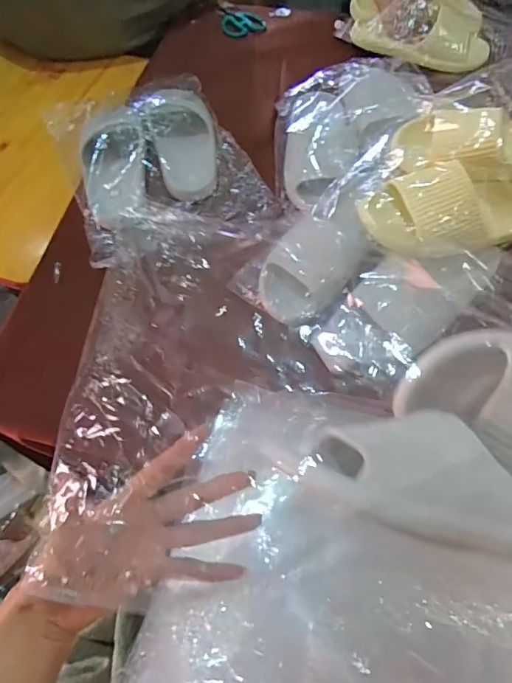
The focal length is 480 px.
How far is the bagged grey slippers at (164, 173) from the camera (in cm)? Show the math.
Opposite edges: (90, 262), (280, 204)
Real size ≈ 30.3 cm
Apparent size = √((280 − 90)² + (262 − 204)²) = 199 px
Depth = focal length × real size / apparent size = 480 × 30.3 / 199 = 73.1 cm
